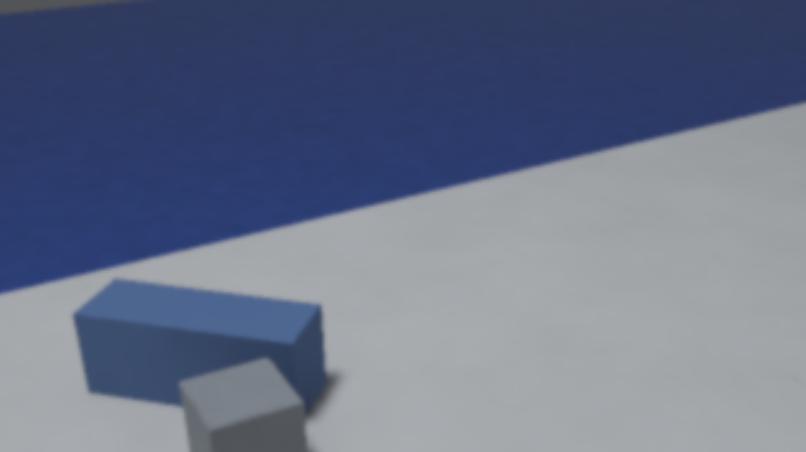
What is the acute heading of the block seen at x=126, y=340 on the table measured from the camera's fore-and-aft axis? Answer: About 74°.
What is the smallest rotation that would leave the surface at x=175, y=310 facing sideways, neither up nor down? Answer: About 90°.
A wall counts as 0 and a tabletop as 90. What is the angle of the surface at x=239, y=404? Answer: About 89°.
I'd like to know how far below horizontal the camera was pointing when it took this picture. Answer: About 24°.
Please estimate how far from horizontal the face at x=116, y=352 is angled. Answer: About 90°.
